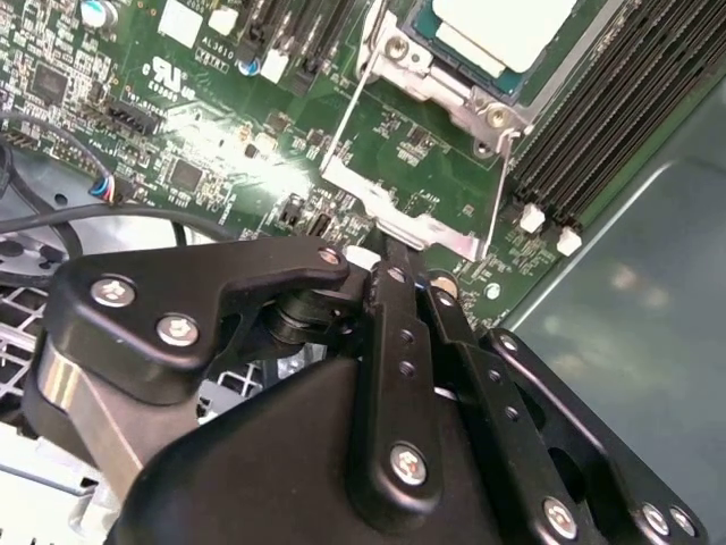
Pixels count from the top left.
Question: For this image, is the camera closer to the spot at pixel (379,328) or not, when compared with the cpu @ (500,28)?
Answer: Yes

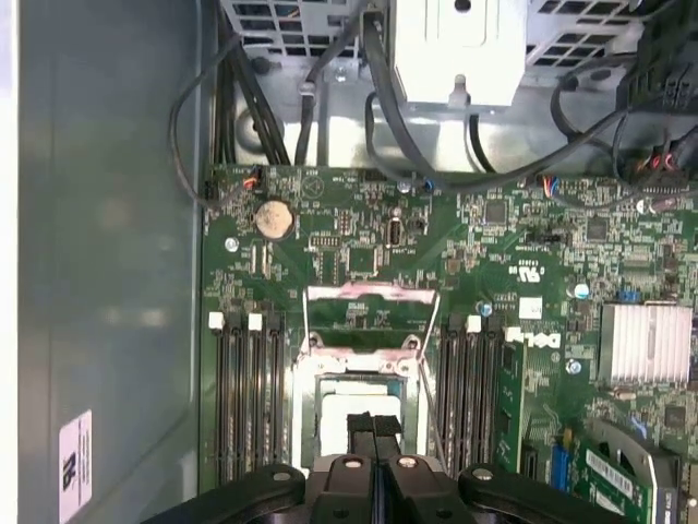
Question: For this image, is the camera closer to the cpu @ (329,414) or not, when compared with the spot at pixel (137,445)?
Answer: No

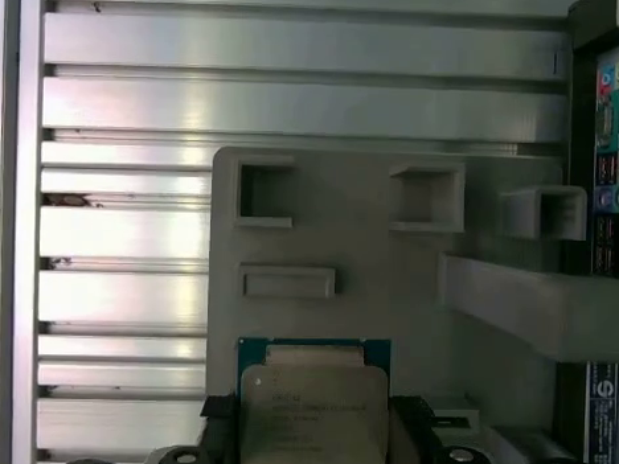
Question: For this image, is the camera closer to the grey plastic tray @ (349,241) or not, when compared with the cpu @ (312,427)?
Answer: No

